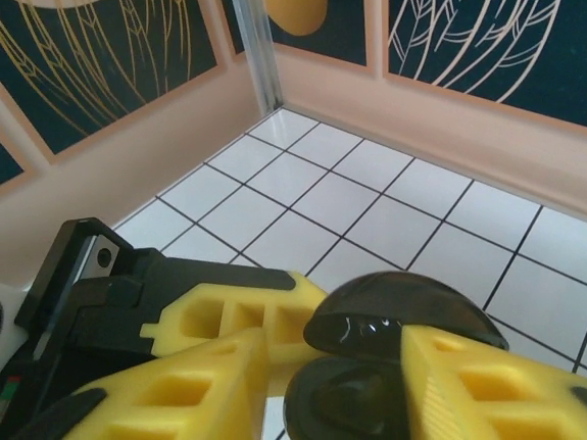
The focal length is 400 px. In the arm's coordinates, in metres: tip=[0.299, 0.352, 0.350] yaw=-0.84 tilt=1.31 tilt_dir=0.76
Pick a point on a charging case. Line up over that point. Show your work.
Charging case: at (398, 320)
Where the gripper would land: (336, 356)
Error right in the picture: about 0.014 m
Error up in the picture: about 0.001 m
Picture right, in the arm's axes = (cos(yaw), sin(yaw)) = (cos(-0.84), sin(-0.84)) = (0.667, -0.745)
Picture up, in the arm's axes = (-sin(yaw), cos(yaw)) = (0.745, 0.667)
Move = error right * picture right + error up * picture up = 0.014 * (0.667, -0.745) + 0.001 * (0.745, 0.667) = (0.010, -0.010) m
New position = tip + move = (0.299, 0.352) + (0.010, -0.010) = (0.309, 0.342) m
Length of the move = sqrt(0.010^2 + (-0.010)^2) = 0.014 m
Already lined up (within 0.02 m)? 0.014 < 0.02, so yes
